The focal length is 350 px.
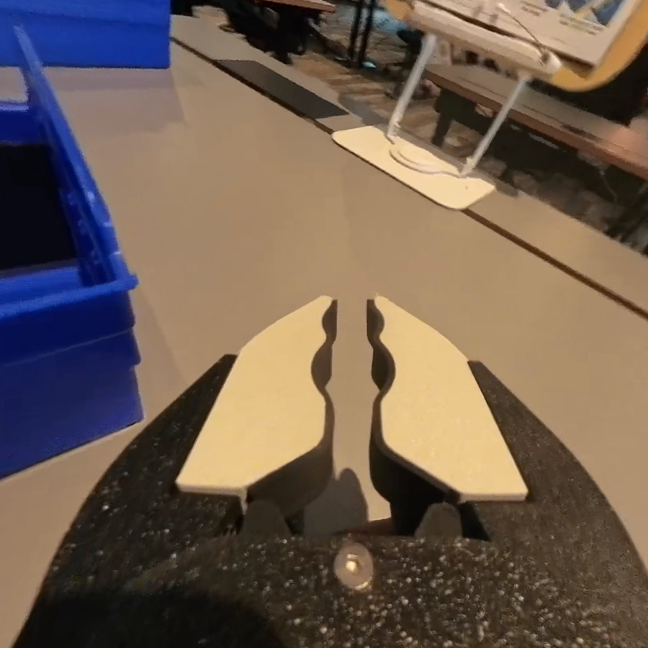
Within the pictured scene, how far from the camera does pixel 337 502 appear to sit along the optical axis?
0.181m

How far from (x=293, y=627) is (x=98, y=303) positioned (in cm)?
11.6

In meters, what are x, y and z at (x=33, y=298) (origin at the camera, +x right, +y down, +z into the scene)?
(-0.179, -0.016, 0.233)

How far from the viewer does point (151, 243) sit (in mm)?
288

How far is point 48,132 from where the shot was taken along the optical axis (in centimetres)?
20.2

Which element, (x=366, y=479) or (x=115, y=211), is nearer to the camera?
(x=366, y=479)

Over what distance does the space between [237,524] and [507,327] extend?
0.299 meters

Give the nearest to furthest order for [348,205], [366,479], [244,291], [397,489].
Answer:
1. [397,489]
2. [366,479]
3. [244,291]
4. [348,205]

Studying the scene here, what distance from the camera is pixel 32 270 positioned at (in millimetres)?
246

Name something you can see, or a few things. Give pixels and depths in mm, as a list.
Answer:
- black strip (282, 92): 600 mm
- blue bin (27, 356): 124 mm
- white stand (421, 159): 500 mm

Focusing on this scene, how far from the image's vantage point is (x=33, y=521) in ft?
0.521

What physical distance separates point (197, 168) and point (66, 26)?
281 millimetres

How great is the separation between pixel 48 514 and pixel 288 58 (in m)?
2.991

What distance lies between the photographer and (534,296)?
33.9 centimetres

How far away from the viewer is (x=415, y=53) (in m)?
3.832

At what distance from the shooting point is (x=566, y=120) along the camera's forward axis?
4.653ft

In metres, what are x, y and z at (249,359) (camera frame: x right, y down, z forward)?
(-0.019, 0.010, 0.093)

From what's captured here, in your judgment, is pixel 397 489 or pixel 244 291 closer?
pixel 397 489
